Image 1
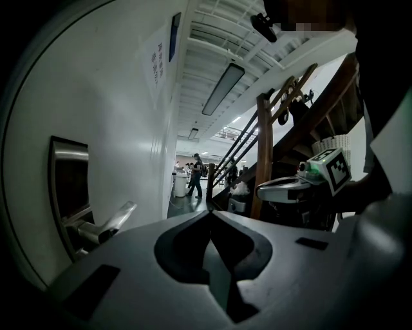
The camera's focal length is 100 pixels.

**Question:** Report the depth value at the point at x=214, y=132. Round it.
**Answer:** 3.4 m

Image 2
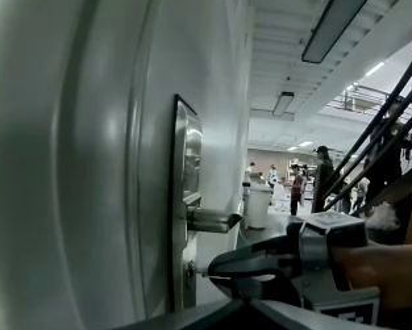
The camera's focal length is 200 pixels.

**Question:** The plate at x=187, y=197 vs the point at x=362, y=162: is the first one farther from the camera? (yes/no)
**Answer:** no

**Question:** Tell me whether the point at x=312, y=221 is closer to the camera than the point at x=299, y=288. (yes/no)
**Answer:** no

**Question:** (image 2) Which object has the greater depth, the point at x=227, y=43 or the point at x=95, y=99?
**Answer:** the point at x=227, y=43

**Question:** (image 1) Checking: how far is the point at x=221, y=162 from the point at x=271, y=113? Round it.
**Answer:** 1.7 m

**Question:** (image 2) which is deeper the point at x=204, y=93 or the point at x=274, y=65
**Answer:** the point at x=274, y=65

